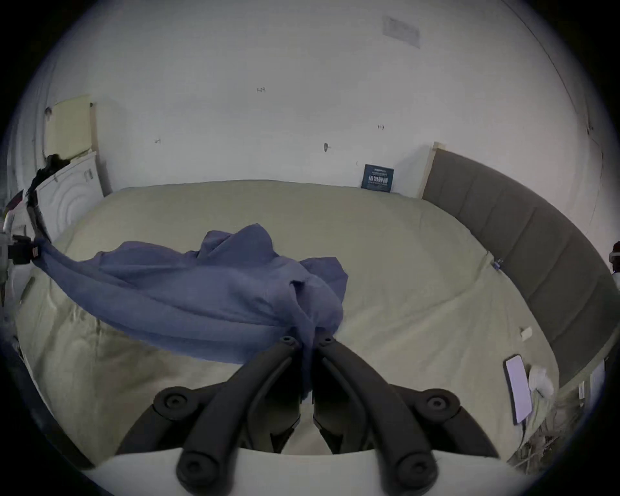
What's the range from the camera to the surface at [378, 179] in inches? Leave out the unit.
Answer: 37.2
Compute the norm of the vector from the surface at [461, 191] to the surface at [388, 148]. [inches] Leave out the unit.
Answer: 17.6
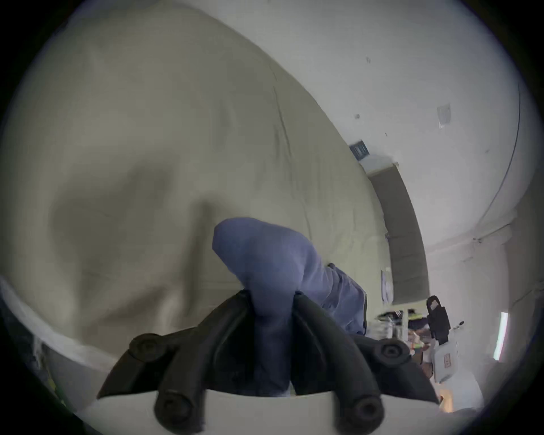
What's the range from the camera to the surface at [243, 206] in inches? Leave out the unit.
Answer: 9.9
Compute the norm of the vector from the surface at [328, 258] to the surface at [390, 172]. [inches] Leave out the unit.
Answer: 55.1
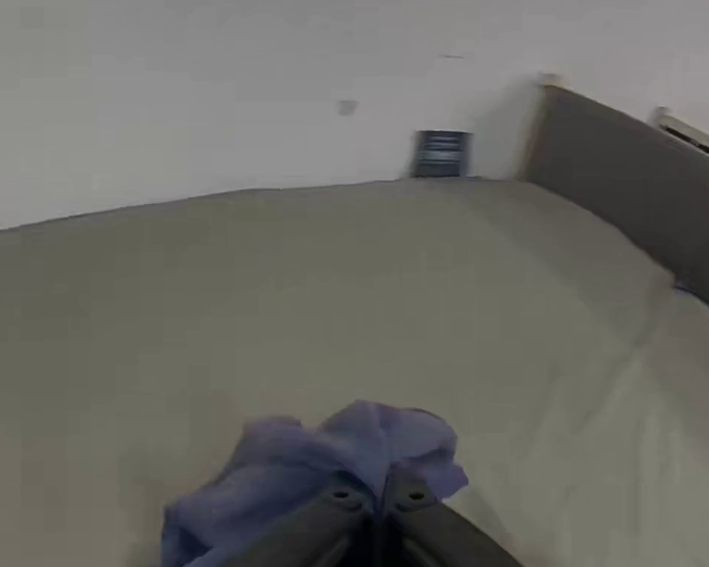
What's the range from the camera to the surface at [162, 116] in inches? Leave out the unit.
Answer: 33.5
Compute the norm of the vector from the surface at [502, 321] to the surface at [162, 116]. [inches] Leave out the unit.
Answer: 32.5
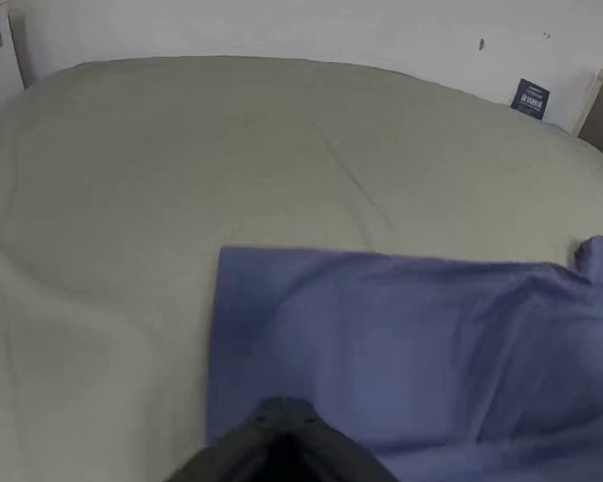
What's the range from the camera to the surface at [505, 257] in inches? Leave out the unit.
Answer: 12.2
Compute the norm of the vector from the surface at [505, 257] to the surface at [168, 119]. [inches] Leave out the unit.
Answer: 20.2
